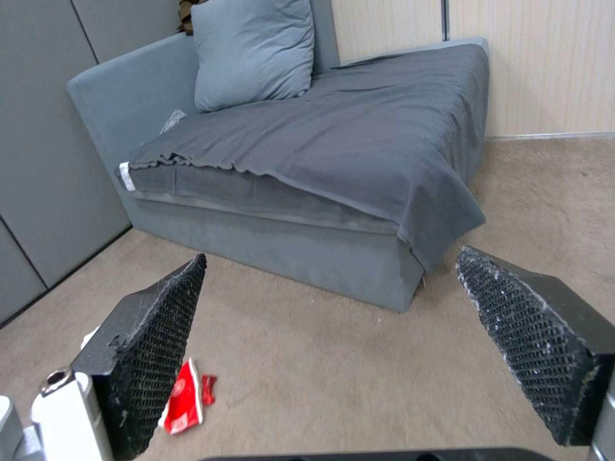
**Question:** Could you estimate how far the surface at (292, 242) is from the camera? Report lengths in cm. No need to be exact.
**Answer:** about 82 centimeters

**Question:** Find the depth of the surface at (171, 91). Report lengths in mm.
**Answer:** about 1425 millimeters

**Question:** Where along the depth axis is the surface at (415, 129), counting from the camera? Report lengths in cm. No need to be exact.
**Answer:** about 63 centimeters

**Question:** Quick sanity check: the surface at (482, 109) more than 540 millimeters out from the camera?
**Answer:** yes

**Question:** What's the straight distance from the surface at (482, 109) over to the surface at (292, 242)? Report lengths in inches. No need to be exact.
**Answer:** about 25 inches

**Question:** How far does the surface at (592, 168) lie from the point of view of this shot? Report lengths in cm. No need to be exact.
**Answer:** about 88 centimeters

